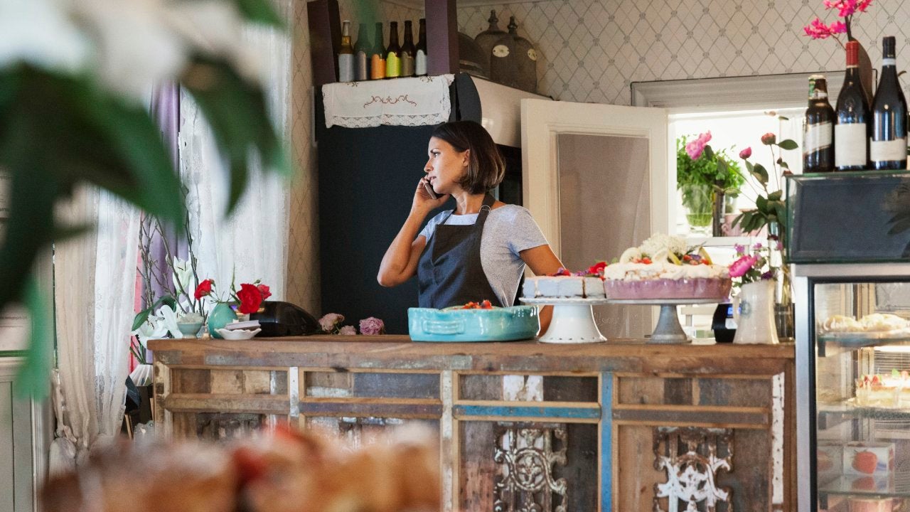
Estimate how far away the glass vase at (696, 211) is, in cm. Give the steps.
Opposite edges: (696, 184), (696, 232)
Physical size ≈ 27.6 cm
Size in pixels = 232 − 184 = 48 px
Focal length ≈ 960 px
Depth = focal length × physical size / size in pixels = 960 × 27.6 / 48 = 552.0 cm
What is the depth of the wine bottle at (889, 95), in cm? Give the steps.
Opposite edges: (889, 36), (888, 169)
Physical size ≈ 33.9 cm
Size in pixels = √((889 − 888)² + (169 − 36)²) = 133 px
Depth = focal length × physical size / size in pixels = 960 × 33.9 / 133 = 244.7 cm
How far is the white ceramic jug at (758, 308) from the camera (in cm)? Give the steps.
Opposite edges: (756, 281), (756, 344)
Physical size ≈ 16.3 cm
Size in pixels = 344 − 281 = 63 px
Depth = focal length × physical size / size in pixels = 960 × 16.3 / 63 = 248.4 cm
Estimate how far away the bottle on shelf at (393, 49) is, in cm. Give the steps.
Opposite edges: (393, 21), (393, 78)
Physical size ≈ 25.7 cm
Size in pixels = 78 − 21 = 57 px
Depth = focal length × physical size / size in pixels = 960 × 25.7 / 57 = 432.8 cm
